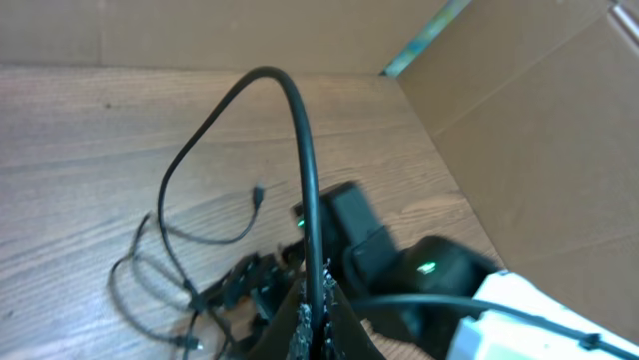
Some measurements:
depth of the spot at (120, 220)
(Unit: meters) 0.425 meters or so.
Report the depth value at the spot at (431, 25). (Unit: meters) Maybe 0.803 meters.
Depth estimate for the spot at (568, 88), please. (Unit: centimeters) It's 64.7 centimeters away.
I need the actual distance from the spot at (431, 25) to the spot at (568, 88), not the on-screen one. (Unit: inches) Roughly 13.3 inches in a straight line.
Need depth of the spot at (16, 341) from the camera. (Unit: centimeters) Maybe 32.9 centimeters.
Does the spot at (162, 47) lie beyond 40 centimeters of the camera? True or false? true
